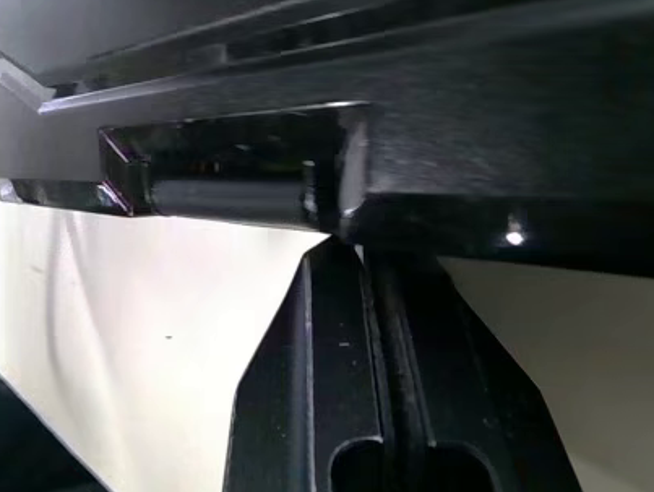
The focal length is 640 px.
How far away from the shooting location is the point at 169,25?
3.31 inches

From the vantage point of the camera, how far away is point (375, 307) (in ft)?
0.245

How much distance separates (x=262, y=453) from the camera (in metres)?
0.060

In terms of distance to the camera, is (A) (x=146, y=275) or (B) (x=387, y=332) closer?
(B) (x=387, y=332)

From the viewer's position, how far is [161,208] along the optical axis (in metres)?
0.087

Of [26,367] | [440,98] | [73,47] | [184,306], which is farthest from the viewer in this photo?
[26,367]

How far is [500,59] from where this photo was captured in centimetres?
5.6

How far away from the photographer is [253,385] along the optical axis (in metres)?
0.067

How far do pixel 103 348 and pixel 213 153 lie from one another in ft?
0.349

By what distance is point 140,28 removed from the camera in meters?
0.089

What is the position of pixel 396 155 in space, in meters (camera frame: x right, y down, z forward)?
(0.007, -0.009, 0.061)

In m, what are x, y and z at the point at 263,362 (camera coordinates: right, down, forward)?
(-0.007, 0.012, 0.069)

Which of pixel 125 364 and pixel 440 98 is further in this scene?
pixel 125 364

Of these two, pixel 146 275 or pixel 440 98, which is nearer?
pixel 440 98

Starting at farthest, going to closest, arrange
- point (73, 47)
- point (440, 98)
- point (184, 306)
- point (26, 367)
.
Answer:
point (26, 367) > point (184, 306) > point (73, 47) > point (440, 98)

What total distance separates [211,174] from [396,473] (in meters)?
0.041

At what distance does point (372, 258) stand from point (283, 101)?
0.025m

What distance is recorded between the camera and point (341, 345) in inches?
2.67

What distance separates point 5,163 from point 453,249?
100 millimetres

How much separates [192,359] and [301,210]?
0.078 metres

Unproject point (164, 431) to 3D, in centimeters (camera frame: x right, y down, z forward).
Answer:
(-3.8, 4.3, 15.1)

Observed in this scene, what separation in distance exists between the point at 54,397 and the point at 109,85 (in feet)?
0.432

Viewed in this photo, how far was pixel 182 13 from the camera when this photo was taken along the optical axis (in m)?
0.082
